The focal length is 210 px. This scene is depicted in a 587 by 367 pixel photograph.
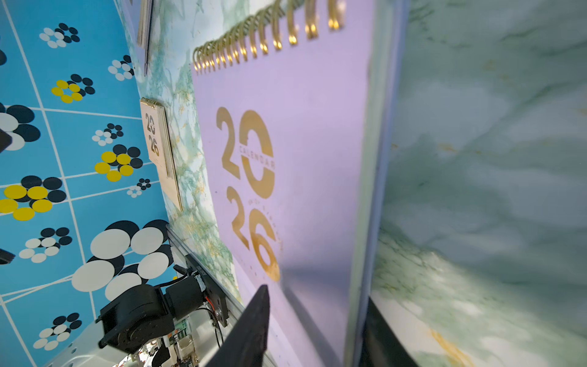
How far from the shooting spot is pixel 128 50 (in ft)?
1.752

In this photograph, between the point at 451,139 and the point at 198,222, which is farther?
the point at 198,222

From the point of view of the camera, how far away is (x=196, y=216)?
38.1 cm

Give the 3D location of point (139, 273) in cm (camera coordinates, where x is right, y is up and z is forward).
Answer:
(-49.8, -26.3, 61.6)

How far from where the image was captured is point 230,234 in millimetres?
166

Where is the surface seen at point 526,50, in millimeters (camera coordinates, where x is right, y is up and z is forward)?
(78, 42, 72)

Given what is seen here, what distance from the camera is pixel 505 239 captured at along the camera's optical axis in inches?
3.35

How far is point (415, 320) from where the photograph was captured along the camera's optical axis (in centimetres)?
11.9

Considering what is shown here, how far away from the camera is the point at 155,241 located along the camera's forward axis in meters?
0.631

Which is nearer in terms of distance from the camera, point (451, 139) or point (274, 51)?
point (274, 51)

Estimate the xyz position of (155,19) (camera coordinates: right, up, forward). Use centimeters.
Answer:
(-23.7, 23.8, 32.5)

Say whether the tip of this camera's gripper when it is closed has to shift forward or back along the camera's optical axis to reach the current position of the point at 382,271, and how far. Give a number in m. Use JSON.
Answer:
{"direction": "forward", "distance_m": 0.032}

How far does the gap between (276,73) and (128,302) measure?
1.508ft

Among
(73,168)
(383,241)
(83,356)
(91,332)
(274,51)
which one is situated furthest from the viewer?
(73,168)

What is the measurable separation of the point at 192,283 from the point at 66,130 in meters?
0.460

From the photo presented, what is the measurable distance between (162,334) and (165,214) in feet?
1.188

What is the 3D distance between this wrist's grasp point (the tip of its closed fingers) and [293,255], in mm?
18

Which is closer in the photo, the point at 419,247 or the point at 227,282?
the point at 419,247

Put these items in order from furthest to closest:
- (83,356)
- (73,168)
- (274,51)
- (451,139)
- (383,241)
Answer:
(73,168) → (83,356) → (383,241) → (451,139) → (274,51)

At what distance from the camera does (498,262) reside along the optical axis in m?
0.088

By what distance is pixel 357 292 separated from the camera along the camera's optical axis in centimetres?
7.4

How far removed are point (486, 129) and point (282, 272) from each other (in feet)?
0.363

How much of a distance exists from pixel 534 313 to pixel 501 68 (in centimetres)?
9.3

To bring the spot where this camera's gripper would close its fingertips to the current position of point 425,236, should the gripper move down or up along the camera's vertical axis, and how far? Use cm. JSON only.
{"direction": "up", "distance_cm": 2.3}

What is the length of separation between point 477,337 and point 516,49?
0.118 m

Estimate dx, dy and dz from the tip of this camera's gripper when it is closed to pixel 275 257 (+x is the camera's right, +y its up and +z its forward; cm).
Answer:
(-1.7, 1.0, 1.8)

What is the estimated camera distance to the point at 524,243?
81 millimetres
